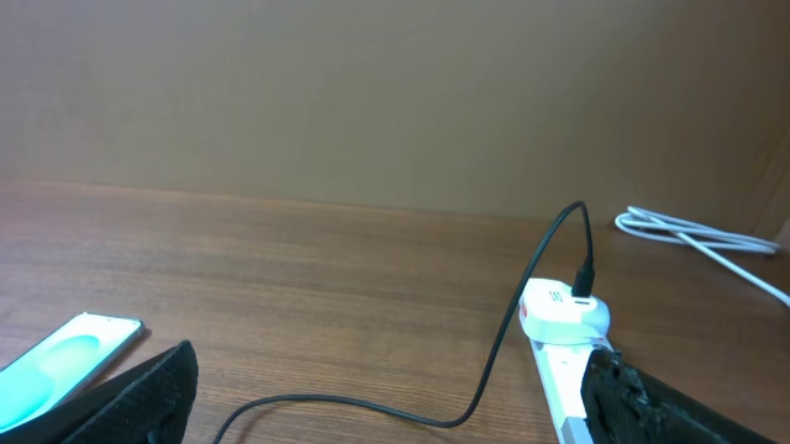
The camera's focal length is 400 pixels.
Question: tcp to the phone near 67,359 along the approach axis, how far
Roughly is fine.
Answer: 17 cm

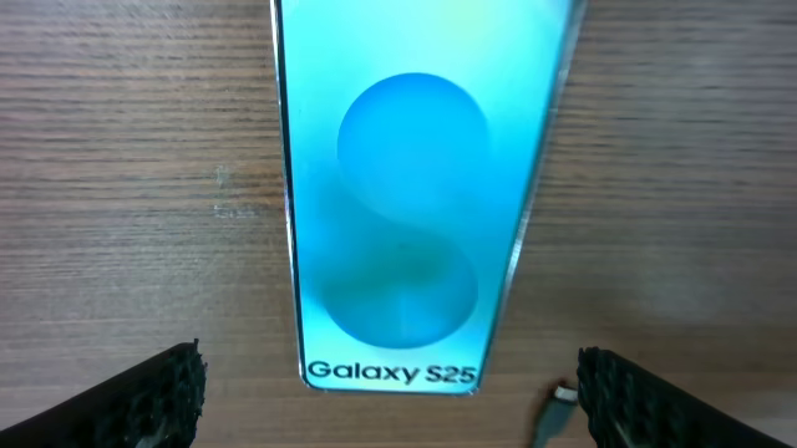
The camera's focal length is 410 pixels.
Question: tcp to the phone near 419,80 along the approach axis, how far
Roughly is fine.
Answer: 3 cm

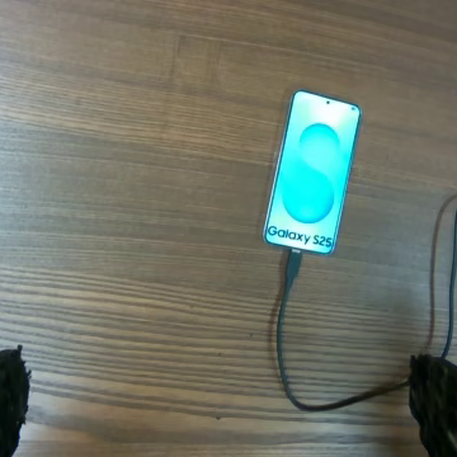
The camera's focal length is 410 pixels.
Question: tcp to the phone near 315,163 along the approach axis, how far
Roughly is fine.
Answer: 31 cm

